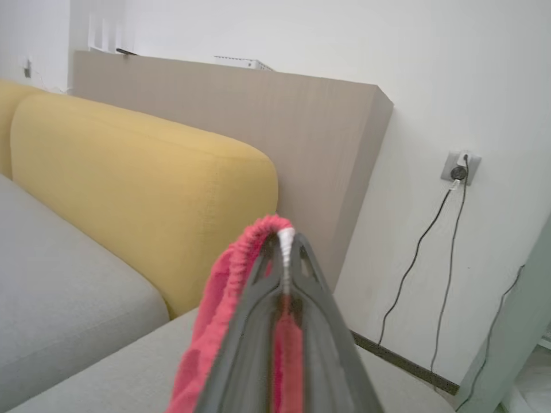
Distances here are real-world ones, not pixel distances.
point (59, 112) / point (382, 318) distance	1355mm
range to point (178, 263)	674mm
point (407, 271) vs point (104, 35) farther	point (104, 35)
